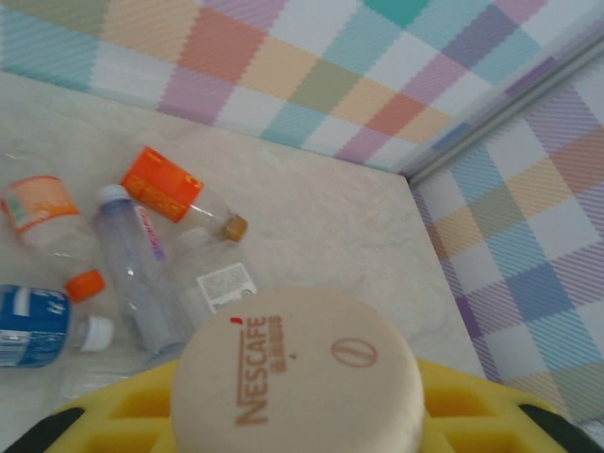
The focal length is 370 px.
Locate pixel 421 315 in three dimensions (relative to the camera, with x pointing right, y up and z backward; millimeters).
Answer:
(217, -153, -644)

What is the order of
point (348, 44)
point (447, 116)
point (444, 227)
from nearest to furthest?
point (348, 44)
point (447, 116)
point (444, 227)

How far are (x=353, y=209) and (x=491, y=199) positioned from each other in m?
0.310

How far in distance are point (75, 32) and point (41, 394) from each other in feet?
1.214

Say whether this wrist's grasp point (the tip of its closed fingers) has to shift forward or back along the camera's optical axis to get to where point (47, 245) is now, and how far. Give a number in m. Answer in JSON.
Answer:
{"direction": "forward", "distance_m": 0.223}

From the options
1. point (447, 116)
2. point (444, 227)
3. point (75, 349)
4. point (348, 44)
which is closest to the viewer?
point (75, 349)

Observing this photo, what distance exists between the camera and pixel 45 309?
283 millimetres

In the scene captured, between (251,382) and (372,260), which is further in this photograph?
(372,260)

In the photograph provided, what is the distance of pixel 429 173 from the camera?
0.851 meters

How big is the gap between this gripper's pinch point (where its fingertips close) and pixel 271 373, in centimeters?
3.1

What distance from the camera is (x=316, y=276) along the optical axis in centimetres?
54.7

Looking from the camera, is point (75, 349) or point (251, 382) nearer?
point (251, 382)

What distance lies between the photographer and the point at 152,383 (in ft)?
0.235

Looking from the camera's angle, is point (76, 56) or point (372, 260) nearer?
point (76, 56)

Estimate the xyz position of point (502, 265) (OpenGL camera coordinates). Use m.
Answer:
(0.410, -0.076, -0.733)

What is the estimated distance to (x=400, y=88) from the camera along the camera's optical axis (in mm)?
618

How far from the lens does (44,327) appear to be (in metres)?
0.277

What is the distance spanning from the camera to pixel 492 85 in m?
0.673

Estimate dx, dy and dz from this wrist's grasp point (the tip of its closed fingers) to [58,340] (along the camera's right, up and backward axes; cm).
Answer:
(-18.5, -5.2, -19.0)

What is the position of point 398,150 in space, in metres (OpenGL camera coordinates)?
(0.218, 0.165, -0.790)

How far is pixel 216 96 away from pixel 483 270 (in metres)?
0.618

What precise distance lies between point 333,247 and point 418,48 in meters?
0.328

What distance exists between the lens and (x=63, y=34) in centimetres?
40.4

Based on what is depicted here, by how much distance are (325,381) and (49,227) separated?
336 millimetres

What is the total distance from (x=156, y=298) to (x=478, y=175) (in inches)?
27.59

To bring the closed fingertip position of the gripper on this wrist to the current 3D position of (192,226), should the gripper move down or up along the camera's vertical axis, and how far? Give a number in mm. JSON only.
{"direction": "up", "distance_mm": 37}

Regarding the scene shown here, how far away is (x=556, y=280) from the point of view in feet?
2.161
